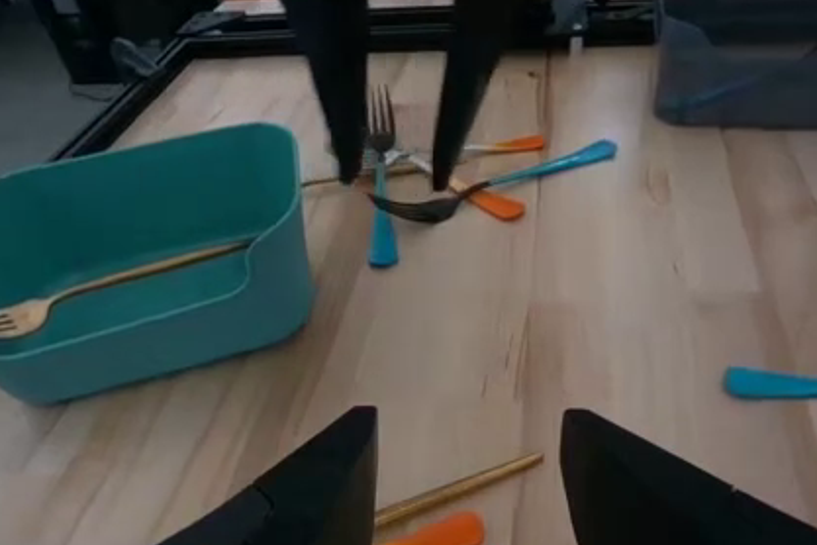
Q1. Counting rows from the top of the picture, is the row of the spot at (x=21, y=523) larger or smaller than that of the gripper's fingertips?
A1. Larger.

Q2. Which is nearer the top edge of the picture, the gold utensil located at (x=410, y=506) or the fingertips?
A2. The fingertips.

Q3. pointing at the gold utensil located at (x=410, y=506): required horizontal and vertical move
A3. 16 millimeters left and 118 millimeters down.

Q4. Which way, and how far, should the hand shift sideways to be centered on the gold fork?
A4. 231 millimeters left.

